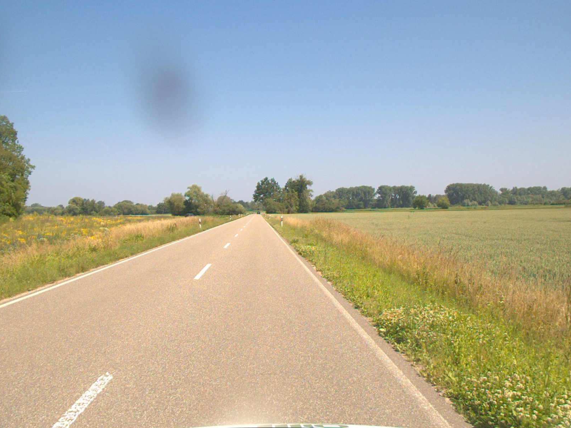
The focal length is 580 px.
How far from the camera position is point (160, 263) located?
57.5 ft

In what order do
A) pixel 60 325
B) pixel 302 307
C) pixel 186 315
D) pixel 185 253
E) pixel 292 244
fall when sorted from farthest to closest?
pixel 292 244
pixel 185 253
pixel 302 307
pixel 186 315
pixel 60 325

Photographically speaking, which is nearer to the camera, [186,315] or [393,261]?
[186,315]

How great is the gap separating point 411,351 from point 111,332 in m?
3.76

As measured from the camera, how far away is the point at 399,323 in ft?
24.1

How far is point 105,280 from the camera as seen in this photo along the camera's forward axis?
1312cm

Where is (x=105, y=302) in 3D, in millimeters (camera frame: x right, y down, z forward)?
(-3079, 1447, 9773)

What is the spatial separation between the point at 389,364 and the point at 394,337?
121 centimetres

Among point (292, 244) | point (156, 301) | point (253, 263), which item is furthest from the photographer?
point (292, 244)

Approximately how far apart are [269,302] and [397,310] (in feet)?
8.48

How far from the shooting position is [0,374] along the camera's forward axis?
5.41 m

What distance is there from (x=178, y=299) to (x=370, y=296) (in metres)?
3.45

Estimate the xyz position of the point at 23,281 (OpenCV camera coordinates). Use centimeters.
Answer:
(-556, 137, 1214)

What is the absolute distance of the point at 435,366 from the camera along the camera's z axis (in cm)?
586

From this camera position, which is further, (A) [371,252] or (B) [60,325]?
(A) [371,252]

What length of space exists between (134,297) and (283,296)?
2732 mm

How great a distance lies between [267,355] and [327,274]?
7.97 meters

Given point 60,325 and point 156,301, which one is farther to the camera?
point 156,301

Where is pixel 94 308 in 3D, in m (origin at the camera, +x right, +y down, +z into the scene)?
(-3.08, 1.45, 9.23)

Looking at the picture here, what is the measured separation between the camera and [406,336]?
6.90 m

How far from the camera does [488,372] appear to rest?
17.0 feet

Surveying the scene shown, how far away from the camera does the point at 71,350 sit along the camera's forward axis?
6.43 meters

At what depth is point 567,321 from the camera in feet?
23.6
